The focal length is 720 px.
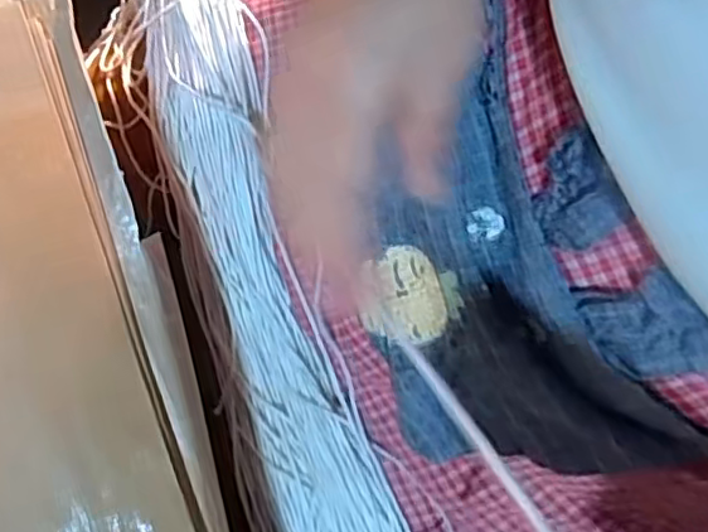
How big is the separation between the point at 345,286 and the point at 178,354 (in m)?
0.09

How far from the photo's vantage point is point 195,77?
0.40 metres

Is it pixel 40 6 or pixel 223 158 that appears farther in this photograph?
pixel 223 158

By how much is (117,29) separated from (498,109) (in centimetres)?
29.0

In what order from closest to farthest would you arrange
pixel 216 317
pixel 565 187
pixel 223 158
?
pixel 565 187, pixel 223 158, pixel 216 317

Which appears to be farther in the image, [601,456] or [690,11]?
[601,456]

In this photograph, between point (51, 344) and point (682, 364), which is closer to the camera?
point (682, 364)

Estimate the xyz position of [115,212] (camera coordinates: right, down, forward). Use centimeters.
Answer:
(-10.9, -2.4, 31.6)

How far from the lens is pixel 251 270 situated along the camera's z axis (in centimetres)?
44.2

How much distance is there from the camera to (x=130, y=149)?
1.447 feet

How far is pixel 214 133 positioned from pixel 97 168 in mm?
111

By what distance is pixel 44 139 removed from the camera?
30.2cm

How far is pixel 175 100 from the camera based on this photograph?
0.41 meters

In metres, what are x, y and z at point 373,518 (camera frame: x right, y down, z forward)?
(0.004, 0.139, 0.442)

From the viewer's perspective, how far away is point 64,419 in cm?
30.1

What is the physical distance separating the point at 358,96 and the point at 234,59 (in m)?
0.20

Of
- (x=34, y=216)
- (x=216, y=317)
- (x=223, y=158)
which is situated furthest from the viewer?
(x=216, y=317)

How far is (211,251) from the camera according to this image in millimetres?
441

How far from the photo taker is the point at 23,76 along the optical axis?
302 mm

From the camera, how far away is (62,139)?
1.001ft

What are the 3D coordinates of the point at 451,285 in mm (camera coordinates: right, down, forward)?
(34, 6, 303)

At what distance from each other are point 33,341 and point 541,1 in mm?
242

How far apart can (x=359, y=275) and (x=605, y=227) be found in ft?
0.36
